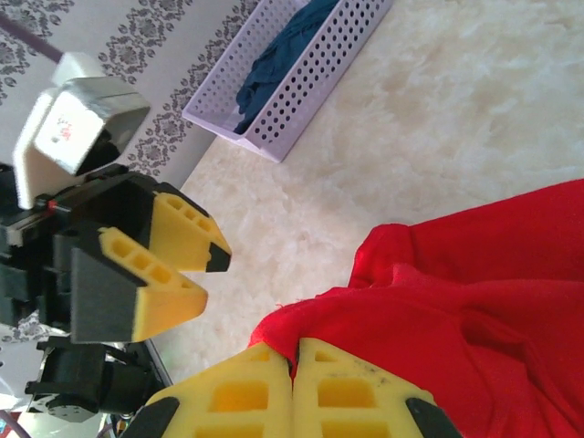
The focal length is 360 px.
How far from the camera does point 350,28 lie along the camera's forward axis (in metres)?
0.523

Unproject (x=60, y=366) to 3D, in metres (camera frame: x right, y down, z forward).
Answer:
(-0.263, 0.163, 0.404)

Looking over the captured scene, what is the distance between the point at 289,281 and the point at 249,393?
1.196 ft

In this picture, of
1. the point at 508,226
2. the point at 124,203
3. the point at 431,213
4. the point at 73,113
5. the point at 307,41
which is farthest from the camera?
the point at 307,41

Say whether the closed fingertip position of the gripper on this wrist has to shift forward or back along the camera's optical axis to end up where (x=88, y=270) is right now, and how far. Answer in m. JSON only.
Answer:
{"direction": "forward", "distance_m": 0.072}

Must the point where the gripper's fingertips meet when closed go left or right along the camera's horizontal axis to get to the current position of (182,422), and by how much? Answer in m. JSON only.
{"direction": "left", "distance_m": 0.018}

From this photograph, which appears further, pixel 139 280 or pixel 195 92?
pixel 195 92

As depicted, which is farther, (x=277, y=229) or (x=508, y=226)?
(x=277, y=229)

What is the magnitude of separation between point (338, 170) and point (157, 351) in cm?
37.5

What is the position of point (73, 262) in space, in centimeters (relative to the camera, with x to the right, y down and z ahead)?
(-10.1, 1.8, 16.5)

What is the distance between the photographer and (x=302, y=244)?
1.472 feet

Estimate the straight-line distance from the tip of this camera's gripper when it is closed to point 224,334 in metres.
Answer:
0.393

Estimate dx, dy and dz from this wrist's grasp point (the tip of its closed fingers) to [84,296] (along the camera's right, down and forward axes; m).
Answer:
(-0.100, 0.000, 0.078)

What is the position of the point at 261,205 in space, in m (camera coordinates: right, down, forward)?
(-0.046, -0.025, 0.535)

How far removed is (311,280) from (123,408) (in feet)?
0.984

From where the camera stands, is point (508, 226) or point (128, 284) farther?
point (508, 226)

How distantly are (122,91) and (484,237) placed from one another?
29.6cm

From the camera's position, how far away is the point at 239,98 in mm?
681

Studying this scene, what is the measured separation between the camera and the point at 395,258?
1.076 ft

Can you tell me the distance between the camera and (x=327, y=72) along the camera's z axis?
0.529 metres

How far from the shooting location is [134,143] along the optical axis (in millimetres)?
686

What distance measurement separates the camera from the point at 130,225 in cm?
23.7

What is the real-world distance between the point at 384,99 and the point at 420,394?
46.3cm

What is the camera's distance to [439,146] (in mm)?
388

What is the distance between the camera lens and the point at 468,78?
15.89 inches

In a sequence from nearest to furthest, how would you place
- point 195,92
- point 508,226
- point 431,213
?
point 508,226
point 431,213
point 195,92

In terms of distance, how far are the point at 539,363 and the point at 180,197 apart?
0.850ft
